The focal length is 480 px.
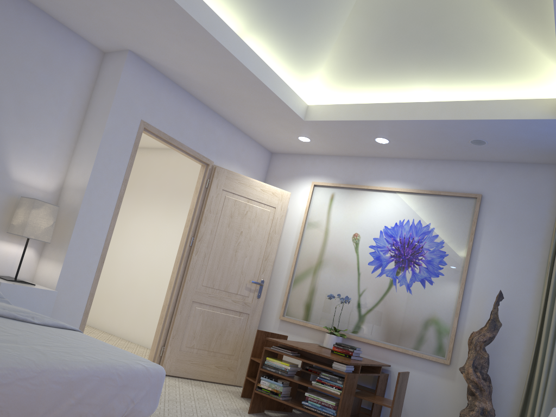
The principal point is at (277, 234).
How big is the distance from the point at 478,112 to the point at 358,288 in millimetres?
1858

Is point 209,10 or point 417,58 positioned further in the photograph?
point 417,58

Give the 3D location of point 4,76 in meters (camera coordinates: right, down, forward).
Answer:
(-1.87, -1.07, 3.28)

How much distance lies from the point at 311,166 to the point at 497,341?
2.48 meters

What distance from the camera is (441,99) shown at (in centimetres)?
376

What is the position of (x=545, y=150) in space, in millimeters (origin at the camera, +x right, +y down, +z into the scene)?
(2046, -644, 3678)

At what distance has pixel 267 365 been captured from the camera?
3792 millimetres

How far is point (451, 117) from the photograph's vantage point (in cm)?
357

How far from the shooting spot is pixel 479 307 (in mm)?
3924

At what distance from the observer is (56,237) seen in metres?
3.62

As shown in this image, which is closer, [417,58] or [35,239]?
[35,239]

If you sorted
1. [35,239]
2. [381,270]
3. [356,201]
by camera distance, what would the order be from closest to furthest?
1. [35,239]
2. [381,270]
3. [356,201]

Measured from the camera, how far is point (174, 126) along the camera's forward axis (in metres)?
4.20

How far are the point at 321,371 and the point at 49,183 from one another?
8.97 ft

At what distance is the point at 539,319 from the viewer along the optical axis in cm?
358

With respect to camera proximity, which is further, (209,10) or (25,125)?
(25,125)

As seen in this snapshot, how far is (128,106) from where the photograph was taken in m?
3.78

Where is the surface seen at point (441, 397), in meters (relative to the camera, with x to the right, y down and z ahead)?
(1.33, 1.33, 3.91)

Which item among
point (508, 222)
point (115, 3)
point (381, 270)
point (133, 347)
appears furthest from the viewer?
point (133, 347)

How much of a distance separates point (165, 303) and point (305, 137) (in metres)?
2.07

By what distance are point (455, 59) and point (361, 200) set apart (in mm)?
1607

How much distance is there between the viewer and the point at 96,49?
12.5 feet

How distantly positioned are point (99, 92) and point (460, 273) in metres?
3.30
